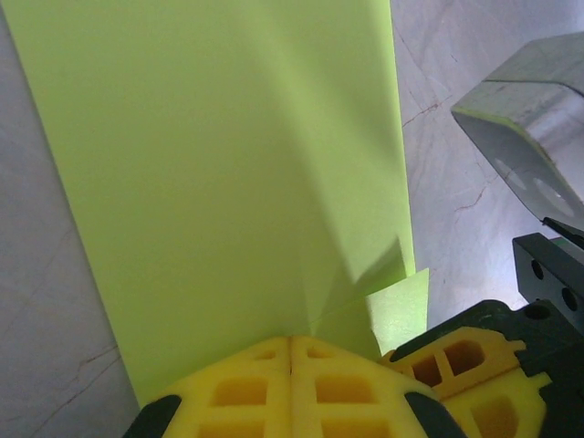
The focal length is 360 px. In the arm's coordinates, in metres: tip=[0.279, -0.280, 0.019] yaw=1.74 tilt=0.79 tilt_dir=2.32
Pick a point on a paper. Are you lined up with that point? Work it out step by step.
Paper: pixel (224, 134)
Spot straight below the gripper: (282, 352)
Offset right in the image: about -0.018 m
Offset up in the image: about 0.055 m
Image right, in the arm's axes = (cos(yaw), sin(yaw)) = (cos(1.74), sin(1.74)) = (-0.168, 0.986)
Image up, in the arm's axes = (-sin(yaw), cos(yaw)) = (-0.986, -0.168)
Move = offset right * image right + offset up * image up = -0.018 * (-0.168, 0.986) + 0.055 * (-0.986, -0.168) = (-0.051, -0.027) m
New position = tip + move = (0.279, -0.280) + (-0.051, -0.027) = (0.228, -0.307) m
Distance to move = sqrt((-0.051)^2 + (-0.027)^2) = 0.058 m
Lined up (within 0.02 m)? 0.058 >= 0.02, so no
